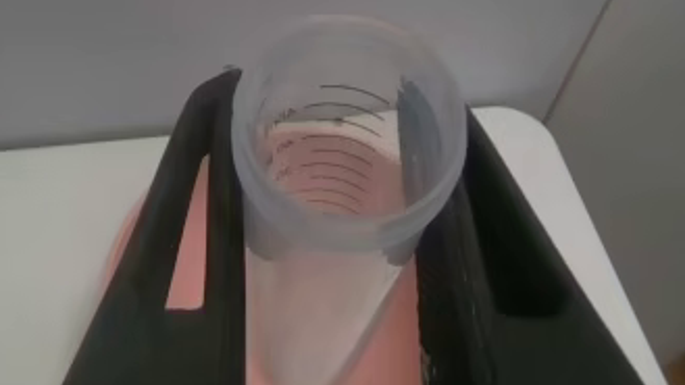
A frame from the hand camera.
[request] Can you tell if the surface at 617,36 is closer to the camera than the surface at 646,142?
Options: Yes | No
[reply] Yes
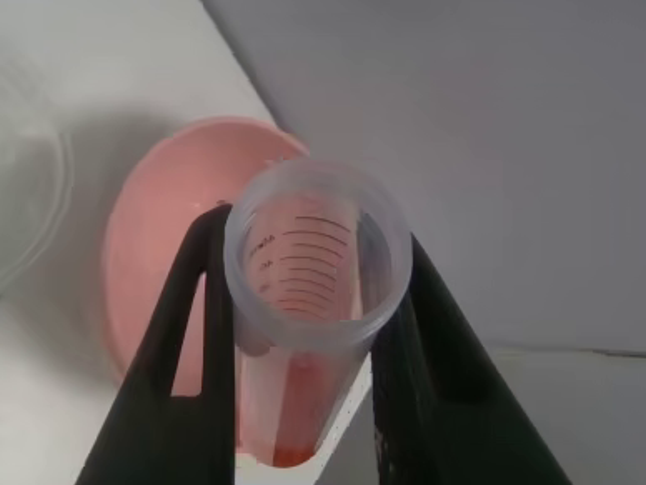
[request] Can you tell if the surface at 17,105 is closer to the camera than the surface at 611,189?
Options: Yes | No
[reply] Yes
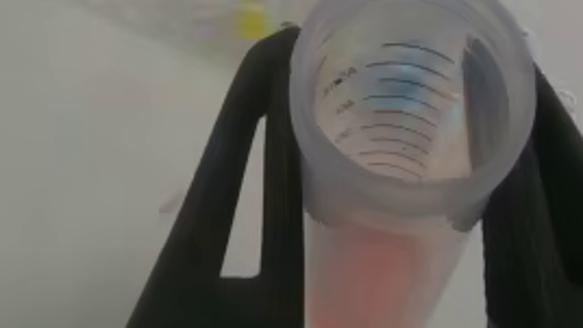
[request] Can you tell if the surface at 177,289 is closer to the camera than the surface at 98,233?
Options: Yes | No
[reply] Yes
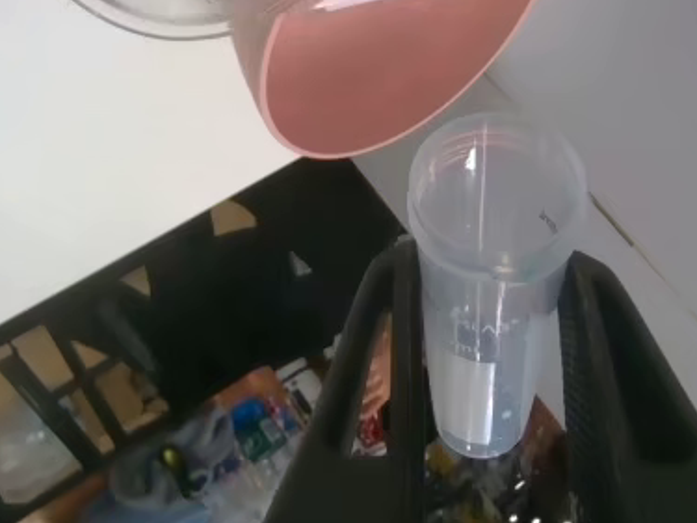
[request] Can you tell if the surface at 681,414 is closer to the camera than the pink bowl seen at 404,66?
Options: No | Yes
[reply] Yes
